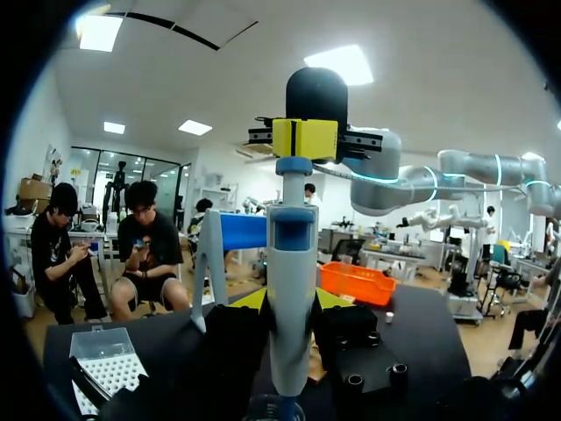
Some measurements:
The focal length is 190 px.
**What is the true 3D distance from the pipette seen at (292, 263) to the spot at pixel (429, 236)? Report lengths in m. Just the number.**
5.252

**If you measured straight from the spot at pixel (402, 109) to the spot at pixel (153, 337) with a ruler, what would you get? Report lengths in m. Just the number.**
3.036

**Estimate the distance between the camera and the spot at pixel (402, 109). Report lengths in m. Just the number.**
1.886

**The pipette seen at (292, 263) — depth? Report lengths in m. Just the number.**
0.091

